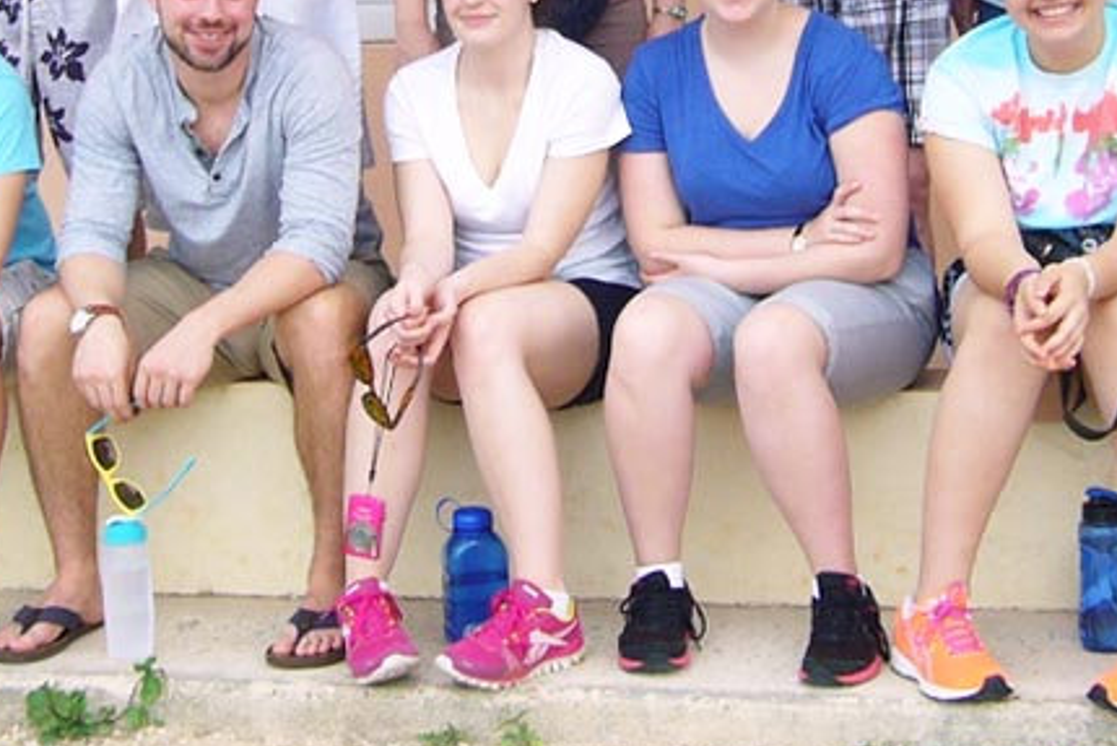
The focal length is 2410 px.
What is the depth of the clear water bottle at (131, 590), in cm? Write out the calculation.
Edges: (123, 514), (132, 668)
Real size: about 24.2 cm
Size in pixels = sqrt((132 - 123)^2 + (668 - 514)^2) = 154 px
Distance = focal length * real size / size in pixels = 2410 * 24.2 / 154 = 378.7 cm
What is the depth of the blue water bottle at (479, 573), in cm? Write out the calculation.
Edges: (464, 505), (464, 638)
Real size: about 21.1 cm
Size in pixels = 638 - 505 = 133 px
Distance = focal length * real size / size in pixels = 2410 * 21.1 / 133 = 382.3 cm
